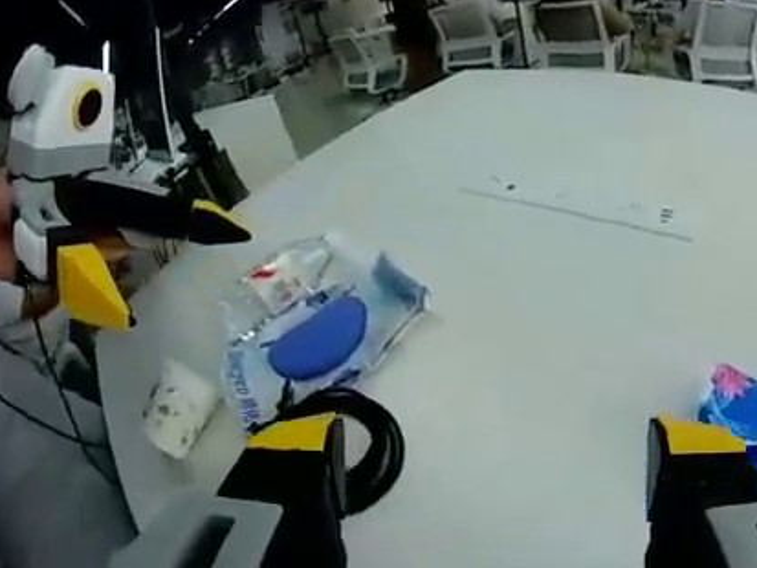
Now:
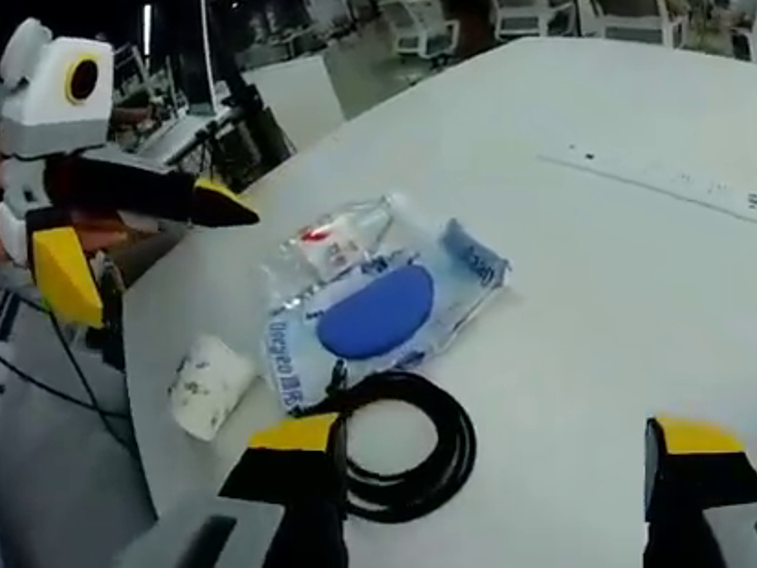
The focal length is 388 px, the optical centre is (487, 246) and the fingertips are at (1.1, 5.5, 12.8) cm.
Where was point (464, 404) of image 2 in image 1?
[394, 414]
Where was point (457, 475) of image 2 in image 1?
[386, 477]
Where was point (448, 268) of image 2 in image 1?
[379, 297]
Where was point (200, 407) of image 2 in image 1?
[172, 428]
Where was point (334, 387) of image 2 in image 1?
[283, 404]
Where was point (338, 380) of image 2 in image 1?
[286, 398]
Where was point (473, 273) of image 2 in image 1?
[399, 300]
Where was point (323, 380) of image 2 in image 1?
[274, 398]
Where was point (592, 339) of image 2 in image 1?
[507, 353]
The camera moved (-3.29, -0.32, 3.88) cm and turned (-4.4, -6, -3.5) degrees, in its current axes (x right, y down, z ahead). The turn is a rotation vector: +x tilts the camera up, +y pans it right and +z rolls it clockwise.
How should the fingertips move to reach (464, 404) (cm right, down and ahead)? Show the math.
In image 1: (394, 414)
Lens distortion: too large to triangulate
Estimated depth ~ 24.3 cm
Right of the camera ~ -1.5 cm
Down from the camera ~ 10.5 cm
Offset = (right, down, depth) - fingertips = (-1.5, 10.5, 24.3) - (1.1, 5.5, 12.8) = (-2.6, 5.0, 11.5) cm
If I closed now, would that point be between the fingertips? no
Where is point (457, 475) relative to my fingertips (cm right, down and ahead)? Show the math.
In image 1: (386, 477)
Lens distortion: too large to triangulate
Estimated depth ~ 19.8 cm
Right of the camera ~ -1.7 cm
Down from the camera ~ 13.4 cm
Offset = (right, down, depth) - fingertips = (-1.7, 13.4, 19.8) - (1.1, 5.5, 12.8) = (-2.8, 7.9, 7.0) cm
If I closed now, would that point be between the fingertips? no
